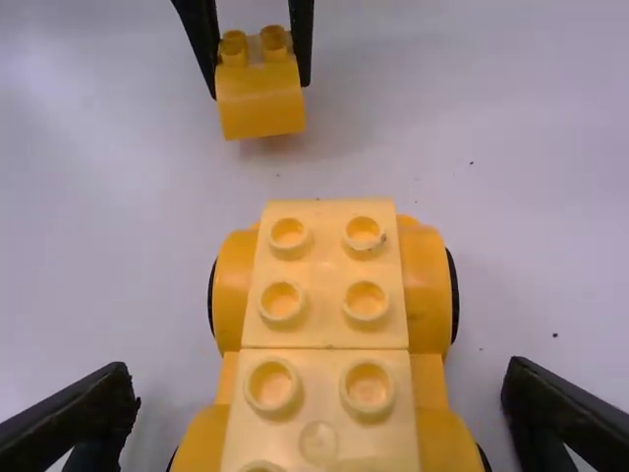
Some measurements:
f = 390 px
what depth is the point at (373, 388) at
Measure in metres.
0.068m
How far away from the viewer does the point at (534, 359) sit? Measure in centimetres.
10.6cm
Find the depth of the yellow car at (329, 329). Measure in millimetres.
74mm
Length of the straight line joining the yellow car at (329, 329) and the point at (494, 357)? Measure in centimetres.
6.0cm
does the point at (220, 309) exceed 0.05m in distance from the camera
yes
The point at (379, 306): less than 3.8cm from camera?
no
